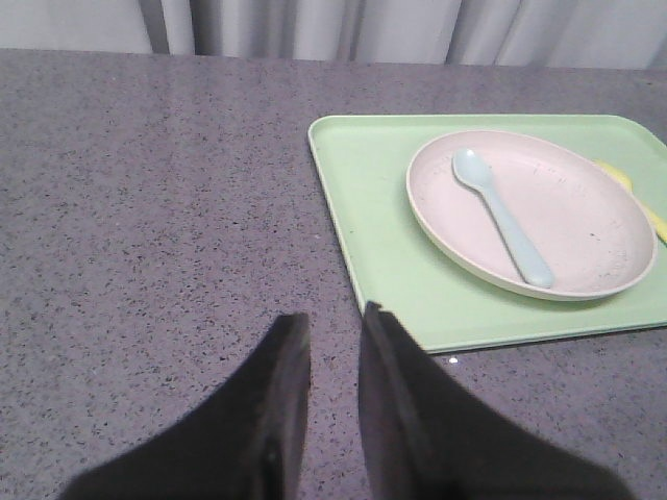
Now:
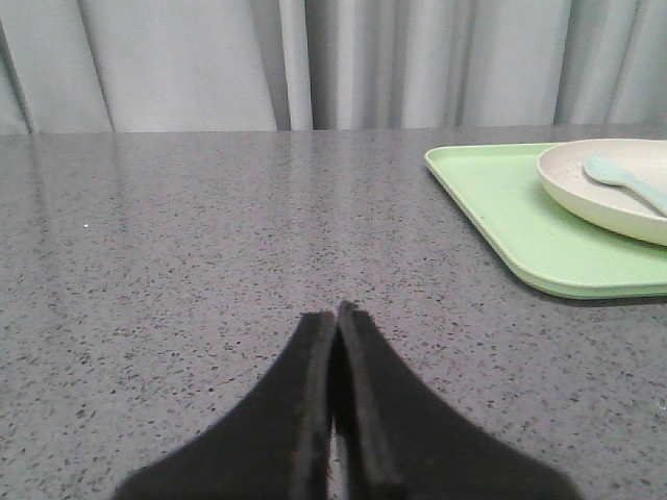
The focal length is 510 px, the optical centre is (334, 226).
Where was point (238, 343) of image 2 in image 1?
[102, 426]
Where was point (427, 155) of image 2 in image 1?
[310, 129]
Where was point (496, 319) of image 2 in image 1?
[340, 380]
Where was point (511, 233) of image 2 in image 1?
[372, 257]
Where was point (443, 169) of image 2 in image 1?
[324, 147]
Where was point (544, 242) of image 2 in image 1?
[398, 270]
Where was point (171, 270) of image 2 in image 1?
[31, 316]
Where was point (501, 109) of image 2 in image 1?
[397, 44]
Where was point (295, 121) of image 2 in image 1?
[173, 42]
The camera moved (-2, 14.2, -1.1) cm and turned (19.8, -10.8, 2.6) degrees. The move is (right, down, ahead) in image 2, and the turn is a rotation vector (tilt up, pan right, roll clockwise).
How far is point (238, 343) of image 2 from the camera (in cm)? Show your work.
Match in image 1: (102, 426)
Lens distortion: small
Corrected for the turn = (102, 426) rotated by (-19.8, 10.8, -2.6) degrees = (187, 657)
Shift in y = 657 - 343 = 314 px
Pixels from centre = 657 - 226 = 431 px
Depth = (focal length * move down - pixels from centre * move ahead) / shift = (510 * 14.2 - 431 * (-1.1)) / 314 = (7242 - (-474.1)) / 314 = 7716.1 / 314 = 24.6 cm
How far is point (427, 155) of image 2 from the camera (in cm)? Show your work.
Match in image 1: (310, 129)
Lens distortion: small
Corrected for the turn = (310, 129) rotated by (-19.8, 10.8, -2.6) degrees = (407, 306)
Shift in y = 306 - 155 = 151 px
Pixels from centre = 306 - 226 = 80 px
Depth = (focal length * move down - pixels from centre * move ahead) / shift = (510 * 14.2 - 80 * (-1.1)) / 151 = (7242 - (-88)) / 151 = 7330 / 151 = 48.5 cm
